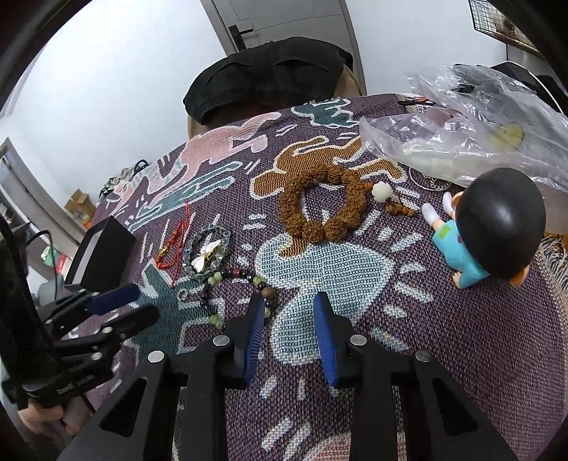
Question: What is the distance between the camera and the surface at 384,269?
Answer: Depth: 15.2 centimetres.

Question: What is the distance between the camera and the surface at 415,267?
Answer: Depth: 14.4 centimetres.

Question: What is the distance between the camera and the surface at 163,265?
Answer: Depth: 22.4 centimetres.

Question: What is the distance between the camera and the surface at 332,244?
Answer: Depth: 17.8 centimetres.

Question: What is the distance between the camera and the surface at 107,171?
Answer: Depth: 150.3 centimetres.

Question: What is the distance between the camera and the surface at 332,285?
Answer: Depth: 15.8 centimetres.

